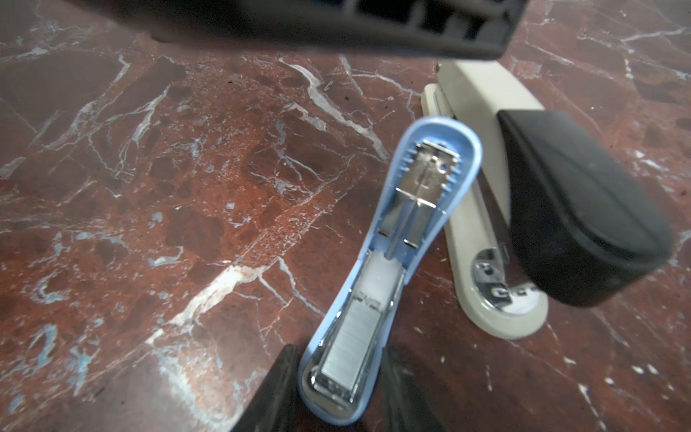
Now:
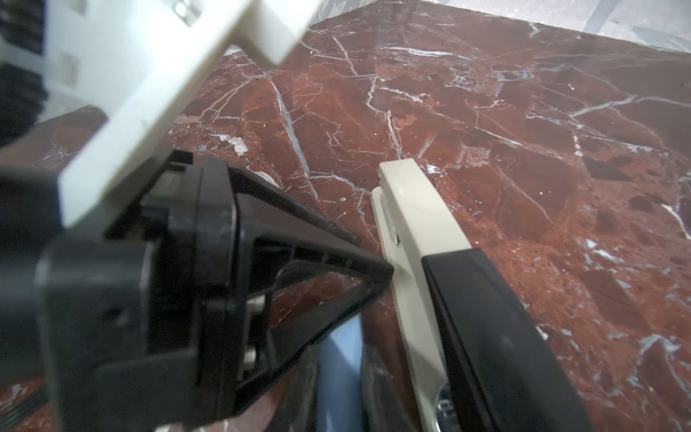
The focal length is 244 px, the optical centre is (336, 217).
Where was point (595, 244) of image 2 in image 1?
[643, 155]
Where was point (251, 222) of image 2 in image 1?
moved
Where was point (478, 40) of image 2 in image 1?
out of view
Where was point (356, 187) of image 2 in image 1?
[403, 87]
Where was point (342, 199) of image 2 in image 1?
[390, 98]
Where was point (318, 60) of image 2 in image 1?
out of view
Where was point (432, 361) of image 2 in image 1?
[493, 240]
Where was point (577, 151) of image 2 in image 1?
[627, 74]
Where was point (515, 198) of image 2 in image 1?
[567, 110]
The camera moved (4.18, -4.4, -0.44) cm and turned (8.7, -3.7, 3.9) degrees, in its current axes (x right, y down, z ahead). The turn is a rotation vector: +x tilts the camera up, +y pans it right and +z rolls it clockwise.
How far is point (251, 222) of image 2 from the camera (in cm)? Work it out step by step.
Same point in image 1: it moved, so can't triangulate
Depth ≈ 6.0 cm
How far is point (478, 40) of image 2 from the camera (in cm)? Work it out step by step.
Same point in image 1: out of view, so can't triangulate
Depth ≈ 34.8 cm
